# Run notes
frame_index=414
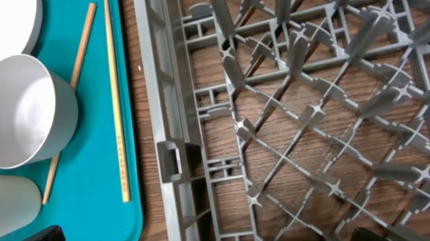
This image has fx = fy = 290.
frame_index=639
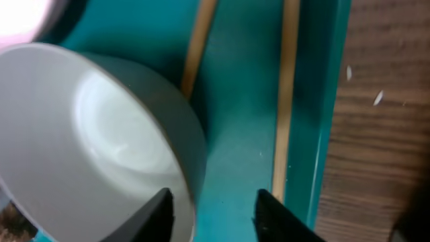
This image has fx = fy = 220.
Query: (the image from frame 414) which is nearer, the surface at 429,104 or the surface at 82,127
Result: the surface at 429,104
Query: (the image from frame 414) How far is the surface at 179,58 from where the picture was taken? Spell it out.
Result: twenty-eight centimetres
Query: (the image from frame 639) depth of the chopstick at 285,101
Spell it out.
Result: eleven centimetres
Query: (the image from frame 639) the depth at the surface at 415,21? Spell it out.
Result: nine centimetres
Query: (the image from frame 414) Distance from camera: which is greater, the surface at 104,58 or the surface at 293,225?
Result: the surface at 104,58
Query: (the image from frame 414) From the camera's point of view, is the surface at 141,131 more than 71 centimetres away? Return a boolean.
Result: false
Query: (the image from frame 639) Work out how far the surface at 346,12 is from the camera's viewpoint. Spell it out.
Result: nine centimetres
